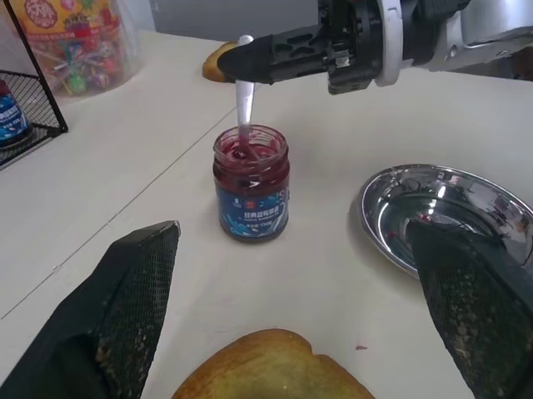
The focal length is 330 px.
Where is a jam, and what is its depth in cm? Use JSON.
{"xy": [251, 172], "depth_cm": 22.2}
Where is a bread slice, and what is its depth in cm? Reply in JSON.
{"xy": [271, 363], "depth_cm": 18.1}
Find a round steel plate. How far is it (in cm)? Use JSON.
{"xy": [426, 193], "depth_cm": 29.4}
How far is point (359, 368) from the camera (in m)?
0.196
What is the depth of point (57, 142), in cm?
39.3
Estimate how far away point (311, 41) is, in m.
0.200
